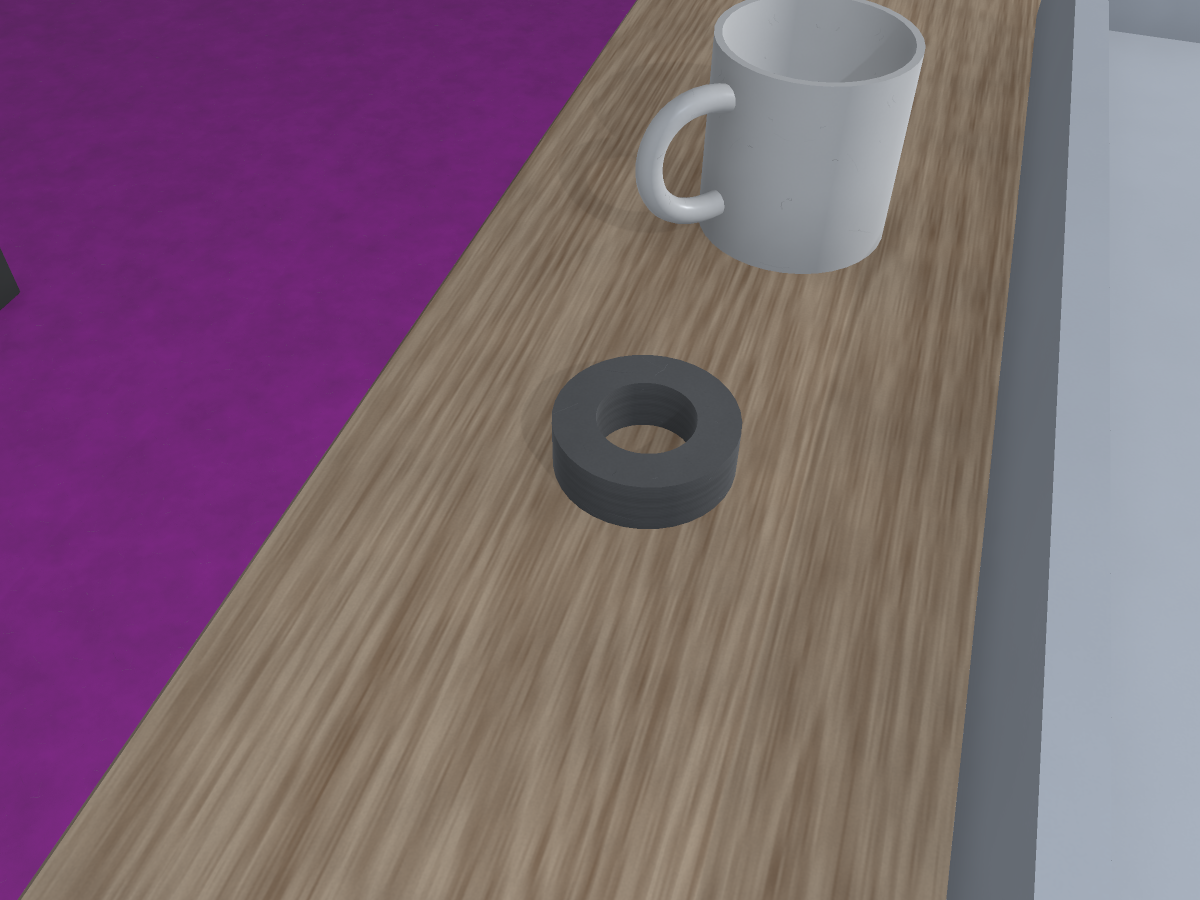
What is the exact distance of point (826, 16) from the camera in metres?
0.428

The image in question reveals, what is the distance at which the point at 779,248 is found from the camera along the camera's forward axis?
422 mm

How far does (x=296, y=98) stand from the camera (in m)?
2.158

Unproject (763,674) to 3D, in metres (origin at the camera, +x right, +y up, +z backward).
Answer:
(0.045, -0.062, -0.301)

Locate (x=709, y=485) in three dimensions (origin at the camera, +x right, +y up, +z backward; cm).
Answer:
(3.3, -1.1, -33.2)

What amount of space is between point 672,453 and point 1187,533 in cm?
15.9

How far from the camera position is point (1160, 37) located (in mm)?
569

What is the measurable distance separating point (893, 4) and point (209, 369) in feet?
4.080

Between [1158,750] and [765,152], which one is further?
[765,152]

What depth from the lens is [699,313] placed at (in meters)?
0.411

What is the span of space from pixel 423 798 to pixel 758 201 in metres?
0.249

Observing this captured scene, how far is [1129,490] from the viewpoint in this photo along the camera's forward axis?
0.346 metres

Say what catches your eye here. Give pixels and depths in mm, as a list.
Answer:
- mug [791,136]: 388 mm

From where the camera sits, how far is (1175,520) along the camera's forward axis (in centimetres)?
33.8

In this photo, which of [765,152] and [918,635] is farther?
[765,152]

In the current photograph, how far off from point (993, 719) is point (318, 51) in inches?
91.86

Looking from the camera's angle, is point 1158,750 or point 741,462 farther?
point 741,462

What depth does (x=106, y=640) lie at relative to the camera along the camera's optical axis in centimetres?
127.0
